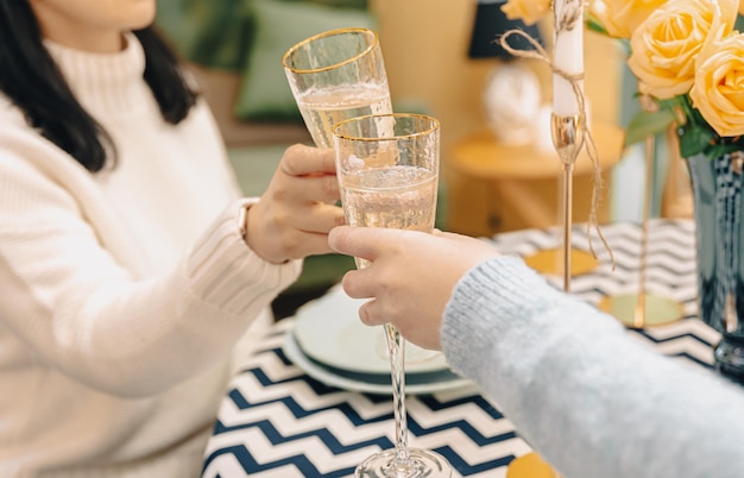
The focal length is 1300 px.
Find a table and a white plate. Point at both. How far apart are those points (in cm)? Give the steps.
Table: at (441, 420), depth ≈ 162.6 cm
White plate: at (364, 385), depth ≈ 168.6 cm
Gap in the image plane ≈ 10.4 cm
Depth gap = 168.6 - 162.6 = 6.0 cm
Total distance = sqrt(gap in the image plane^2 + depth gap^2) = sqrt(10.4^2 + 6.0^2) = 12.0 cm
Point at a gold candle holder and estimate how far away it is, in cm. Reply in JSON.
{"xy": [567, 156], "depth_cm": 147.5}
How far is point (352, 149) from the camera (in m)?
1.310
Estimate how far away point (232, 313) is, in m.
1.732
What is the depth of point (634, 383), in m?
1.123
